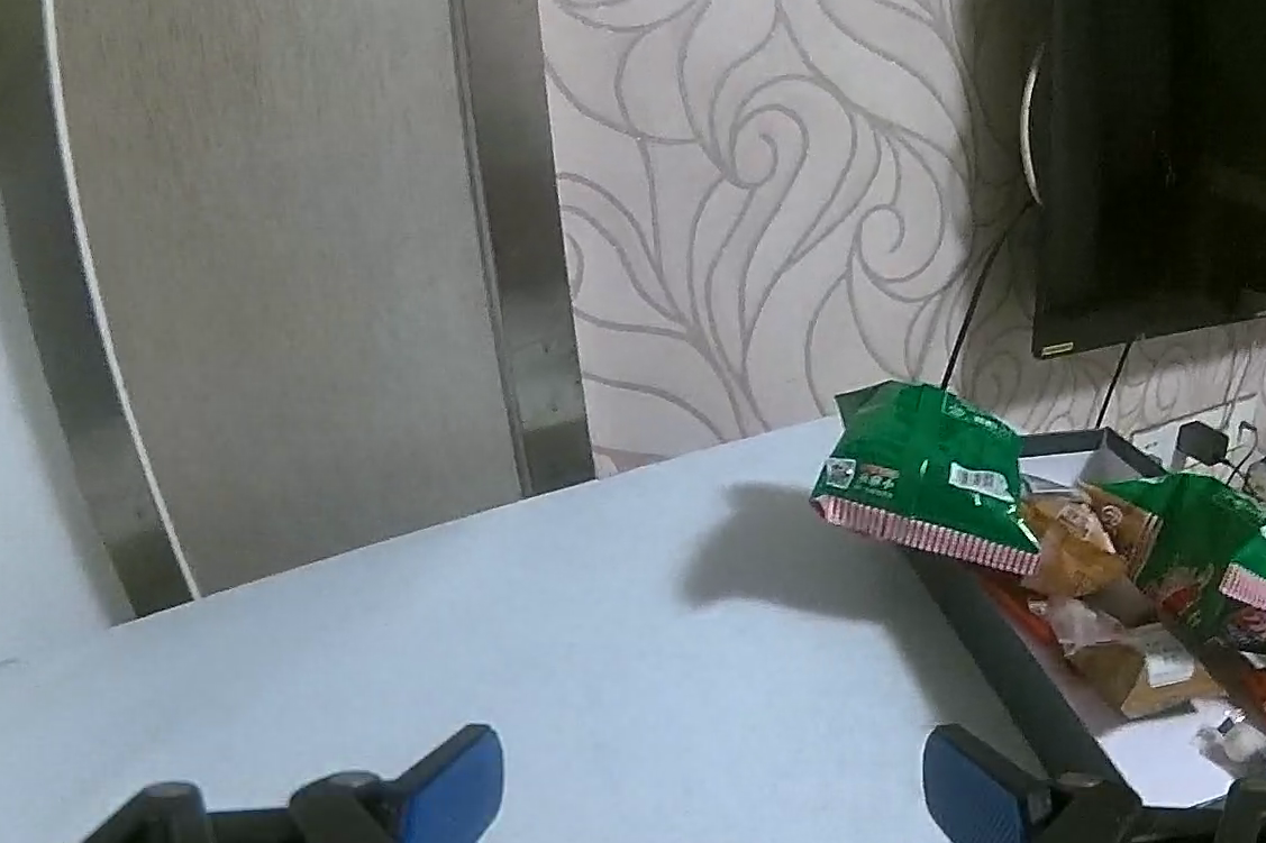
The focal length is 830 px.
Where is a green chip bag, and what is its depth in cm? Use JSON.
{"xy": [922, 470], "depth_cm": 36.3}
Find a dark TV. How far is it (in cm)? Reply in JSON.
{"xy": [1209, 100], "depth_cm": 70.3}
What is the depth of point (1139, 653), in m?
0.315
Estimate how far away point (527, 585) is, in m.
0.456
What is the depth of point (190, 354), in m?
0.467
